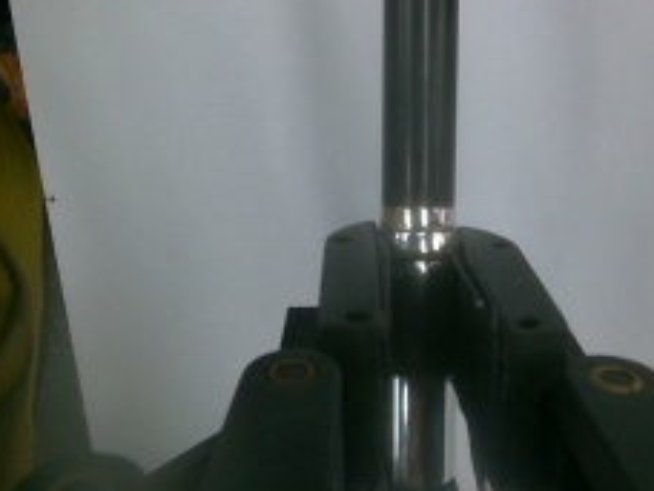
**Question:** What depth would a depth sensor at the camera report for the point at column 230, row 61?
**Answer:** About 197 millimetres.

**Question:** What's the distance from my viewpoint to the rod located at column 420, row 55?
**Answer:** That's 79 millimetres.

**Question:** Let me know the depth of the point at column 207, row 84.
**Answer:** The depth is 197 millimetres.

